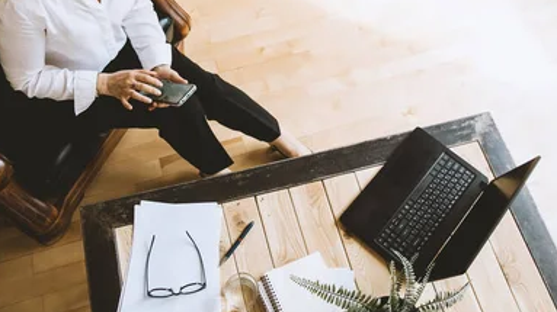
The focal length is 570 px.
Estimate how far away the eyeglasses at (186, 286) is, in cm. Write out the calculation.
Edge pixels: (185, 230), (185, 296)
True span across the line of sight ≈ 14.7 cm
Span in pixels = 296 - 230 = 66 px
Distance from the camera = focal length * true span / span in pixels = 570 * 14.7 / 66 = 127.0 cm
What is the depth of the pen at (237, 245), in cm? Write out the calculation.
Edge pixels: (253, 220), (219, 266)
True span across the line of sight ≈ 13.5 cm
Span in pixels = sqrt((253 - 219)^2 + (266 - 220)^2) = 57 px
Distance from the camera = focal length * true span / span in pixels = 570 * 13.5 / 57 = 135.0 cm
